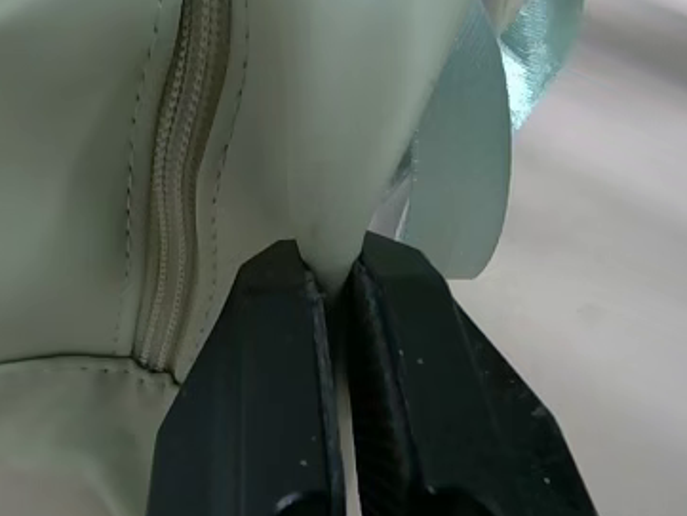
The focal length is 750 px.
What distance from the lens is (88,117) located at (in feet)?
0.327

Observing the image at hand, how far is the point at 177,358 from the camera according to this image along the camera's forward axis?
0.121 meters

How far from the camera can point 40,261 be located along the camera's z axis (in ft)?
0.361

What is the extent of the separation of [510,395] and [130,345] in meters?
0.074

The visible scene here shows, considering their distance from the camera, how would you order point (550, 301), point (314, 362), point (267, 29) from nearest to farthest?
1. point (314, 362)
2. point (267, 29)
3. point (550, 301)

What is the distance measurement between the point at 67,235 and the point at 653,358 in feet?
0.641

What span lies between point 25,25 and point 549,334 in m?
0.191

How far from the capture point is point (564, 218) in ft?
0.906

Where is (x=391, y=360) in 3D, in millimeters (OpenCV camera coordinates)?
(4, 9, 68)

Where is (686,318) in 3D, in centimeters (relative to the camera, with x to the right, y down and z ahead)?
(11.1, 2.0, 25.7)

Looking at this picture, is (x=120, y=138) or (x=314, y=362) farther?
(x=120, y=138)

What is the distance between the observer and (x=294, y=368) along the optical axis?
6.7cm

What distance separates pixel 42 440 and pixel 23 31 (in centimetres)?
8.5

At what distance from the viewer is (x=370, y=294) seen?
75 millimetres

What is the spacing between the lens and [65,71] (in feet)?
0.311

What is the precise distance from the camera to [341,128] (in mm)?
85

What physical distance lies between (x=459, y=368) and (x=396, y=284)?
0.012 metres

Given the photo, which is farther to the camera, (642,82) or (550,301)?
(642,82)

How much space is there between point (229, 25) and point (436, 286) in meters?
0.042

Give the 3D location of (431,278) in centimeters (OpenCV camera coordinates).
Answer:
(0.9, 0.2, 7.7)

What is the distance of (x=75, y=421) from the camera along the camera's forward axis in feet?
0.445

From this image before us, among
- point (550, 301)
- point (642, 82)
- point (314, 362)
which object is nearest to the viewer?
point (314, 362)

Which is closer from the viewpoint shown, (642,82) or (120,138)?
(120,138)
